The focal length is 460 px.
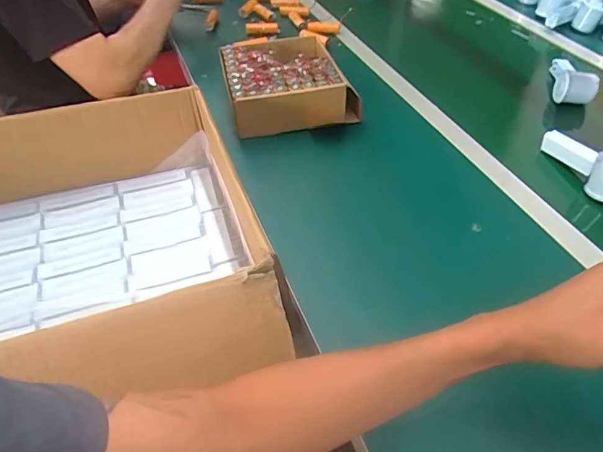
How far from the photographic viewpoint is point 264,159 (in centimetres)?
79.4

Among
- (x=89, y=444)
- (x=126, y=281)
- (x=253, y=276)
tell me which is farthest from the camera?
(x=126, y=281)

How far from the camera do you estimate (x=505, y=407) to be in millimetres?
453

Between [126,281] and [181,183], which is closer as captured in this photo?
[126,281]

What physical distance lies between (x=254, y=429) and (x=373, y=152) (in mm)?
580

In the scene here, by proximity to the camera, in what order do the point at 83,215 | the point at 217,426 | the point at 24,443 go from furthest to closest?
1. the point at 83,215
2. the point at 217,426
3. the point at 24,443

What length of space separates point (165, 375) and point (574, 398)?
0.392 m

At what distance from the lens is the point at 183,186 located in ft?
2.339

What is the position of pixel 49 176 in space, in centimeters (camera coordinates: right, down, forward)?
(-37.5, -7.4, 70.0)

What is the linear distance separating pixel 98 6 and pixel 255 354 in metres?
1.075

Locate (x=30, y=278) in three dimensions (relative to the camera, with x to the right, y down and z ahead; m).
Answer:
(-0.344, 0.067, 0.599)

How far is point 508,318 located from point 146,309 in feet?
0.989

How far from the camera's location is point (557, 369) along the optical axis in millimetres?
443

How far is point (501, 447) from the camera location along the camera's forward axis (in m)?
0.447

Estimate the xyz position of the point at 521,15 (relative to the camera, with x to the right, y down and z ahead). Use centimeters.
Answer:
(57.3, -54.9, 115.3)

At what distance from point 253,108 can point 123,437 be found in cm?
53.7

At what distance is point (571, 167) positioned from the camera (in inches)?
26.68

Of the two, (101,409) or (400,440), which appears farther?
(400,440)

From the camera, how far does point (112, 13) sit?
1185 millimetres

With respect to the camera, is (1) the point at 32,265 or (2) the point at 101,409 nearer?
(2) the point at 101,409

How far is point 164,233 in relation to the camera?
2.118 feet

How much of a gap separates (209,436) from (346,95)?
56.0 centimetres

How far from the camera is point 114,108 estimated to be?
669 mm
